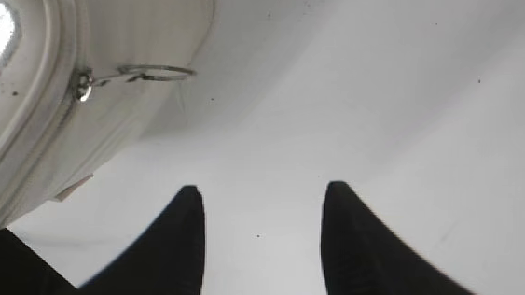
The forward distance from the fingertips along the approach axis to the bag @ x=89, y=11 is 1.9 inches.
In this camera frame, the fingers aim at the bag once they move up.
